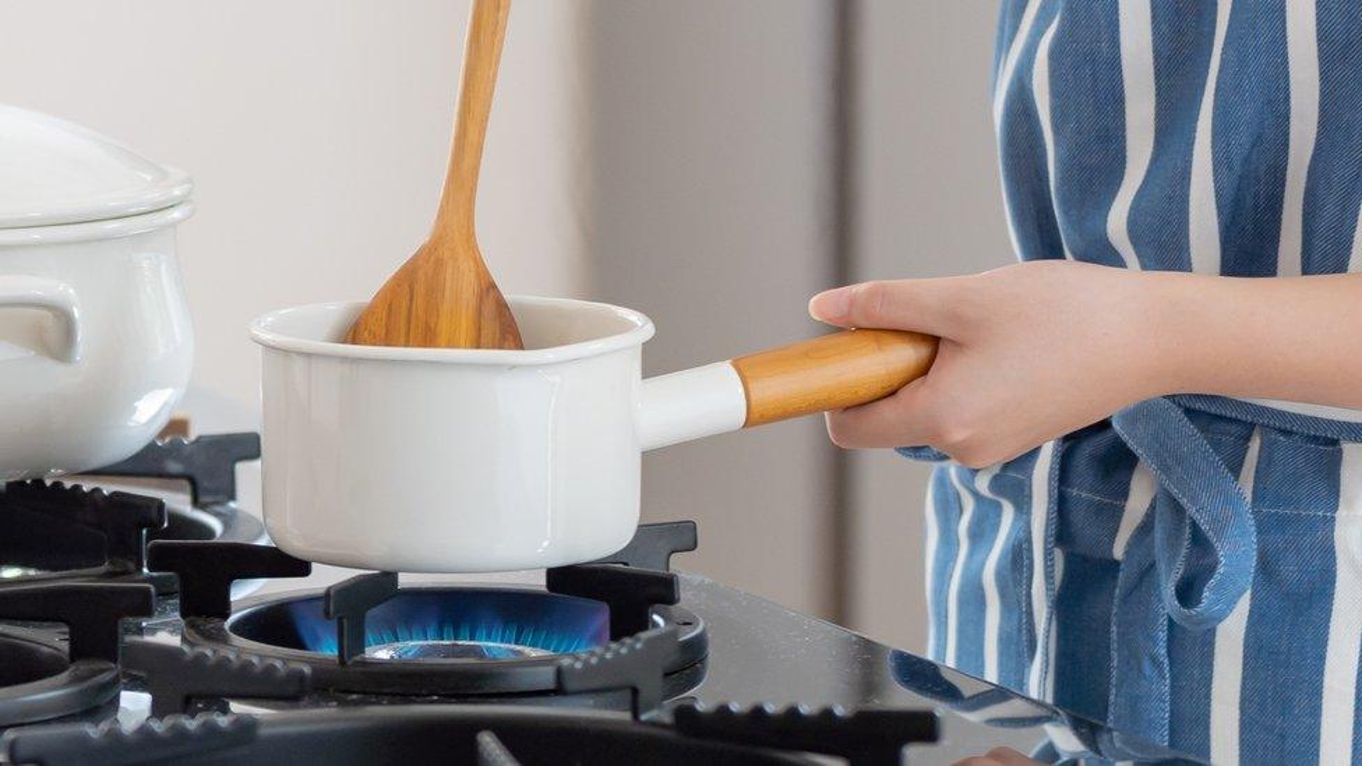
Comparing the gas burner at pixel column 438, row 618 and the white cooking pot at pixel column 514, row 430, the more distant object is the gas burner.
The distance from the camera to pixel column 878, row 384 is 104 centimetres.
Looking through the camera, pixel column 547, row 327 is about 102 centimetres away.
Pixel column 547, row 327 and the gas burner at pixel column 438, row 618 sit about 13 centimetres from each other.
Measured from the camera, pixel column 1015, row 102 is 136 centimetres away.
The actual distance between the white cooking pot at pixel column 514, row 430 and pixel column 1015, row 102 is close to 54 centimetres.
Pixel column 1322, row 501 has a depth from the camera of 120 centimetres.
